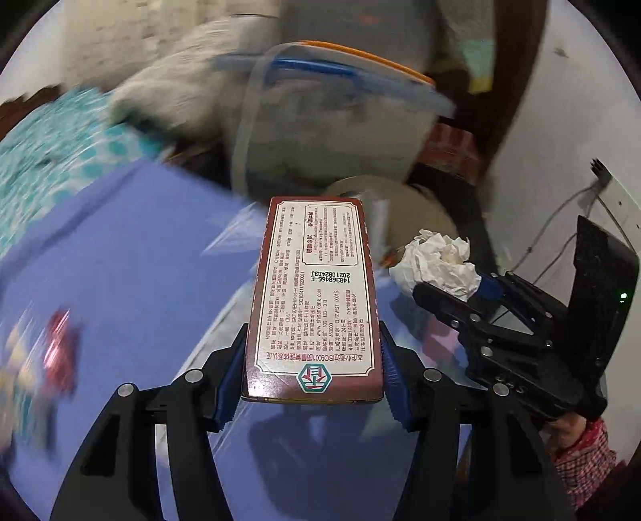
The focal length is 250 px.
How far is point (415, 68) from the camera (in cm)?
31.7
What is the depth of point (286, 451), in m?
0.142
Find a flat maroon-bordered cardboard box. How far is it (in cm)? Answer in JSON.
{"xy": [315, 297], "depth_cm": 11.0}
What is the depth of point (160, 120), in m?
0.389
